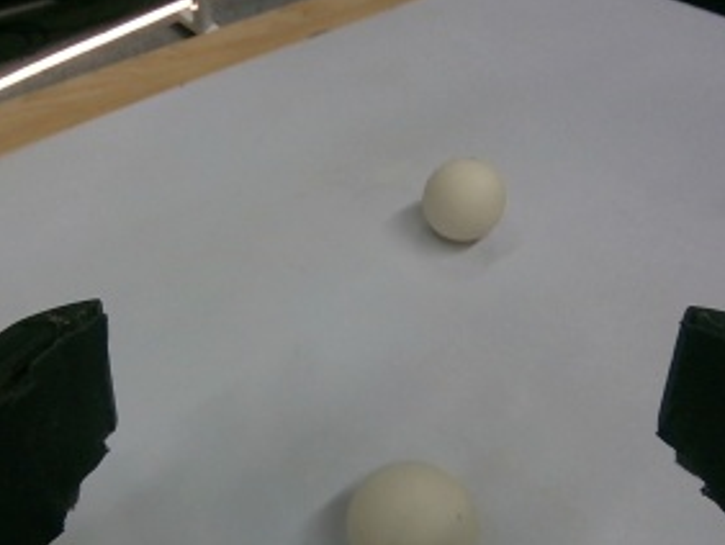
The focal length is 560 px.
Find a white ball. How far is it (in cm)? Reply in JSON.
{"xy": [412, 520], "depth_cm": 15.8}
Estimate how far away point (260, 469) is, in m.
0.20
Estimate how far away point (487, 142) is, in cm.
34.1
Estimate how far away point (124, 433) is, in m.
0.21
